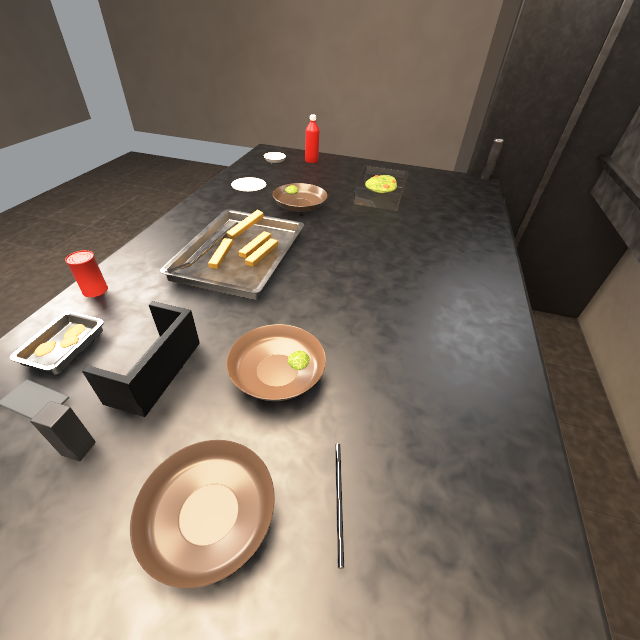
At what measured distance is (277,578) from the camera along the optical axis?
64.1 centimetres

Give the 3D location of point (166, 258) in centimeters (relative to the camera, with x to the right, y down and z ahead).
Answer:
(-58.0, -23.2, 136.0)

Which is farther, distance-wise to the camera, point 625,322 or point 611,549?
point 625,322

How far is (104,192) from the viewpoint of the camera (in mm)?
3734

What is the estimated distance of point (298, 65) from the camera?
4.185 meters

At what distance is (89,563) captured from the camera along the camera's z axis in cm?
64.5

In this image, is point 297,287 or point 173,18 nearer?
point 297,287

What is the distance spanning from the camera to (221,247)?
1.376 m

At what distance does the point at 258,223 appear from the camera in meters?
1.564

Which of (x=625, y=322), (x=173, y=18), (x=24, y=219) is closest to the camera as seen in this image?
(x=625, y=322)

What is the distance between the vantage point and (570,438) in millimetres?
1869

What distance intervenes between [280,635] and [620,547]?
1.664m

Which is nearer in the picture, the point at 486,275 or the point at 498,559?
the point at 498,559

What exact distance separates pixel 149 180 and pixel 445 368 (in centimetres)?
410.6

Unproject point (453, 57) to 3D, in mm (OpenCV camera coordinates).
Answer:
(1395, -2742, 3761)

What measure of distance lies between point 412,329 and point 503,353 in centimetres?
27.3

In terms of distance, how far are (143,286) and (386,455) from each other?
958 millimetres

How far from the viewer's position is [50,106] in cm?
497.6

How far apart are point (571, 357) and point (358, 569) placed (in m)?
2.258

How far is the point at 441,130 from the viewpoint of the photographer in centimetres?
421.8

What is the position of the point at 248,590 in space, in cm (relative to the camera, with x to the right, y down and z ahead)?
(-12.4, 47.1, 62.7)

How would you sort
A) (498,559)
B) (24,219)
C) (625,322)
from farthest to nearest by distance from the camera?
1. (24,219)
2. (625,322)
3. (498,559)

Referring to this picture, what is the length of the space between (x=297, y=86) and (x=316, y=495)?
4.790 metres
